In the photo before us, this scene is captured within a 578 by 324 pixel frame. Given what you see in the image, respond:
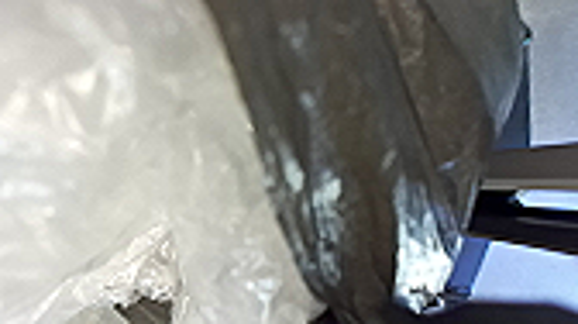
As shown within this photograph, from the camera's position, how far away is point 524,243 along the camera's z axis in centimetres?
24.6
